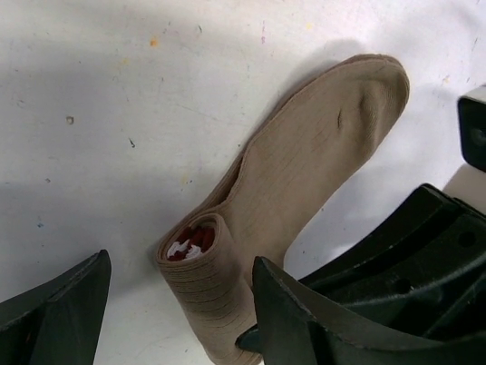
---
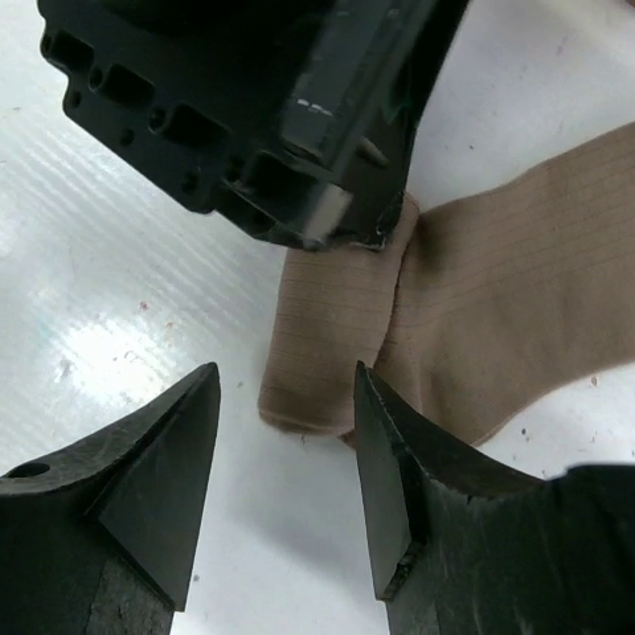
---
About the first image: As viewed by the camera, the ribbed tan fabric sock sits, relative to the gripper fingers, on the right.
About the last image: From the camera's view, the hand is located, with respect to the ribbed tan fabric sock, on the left.
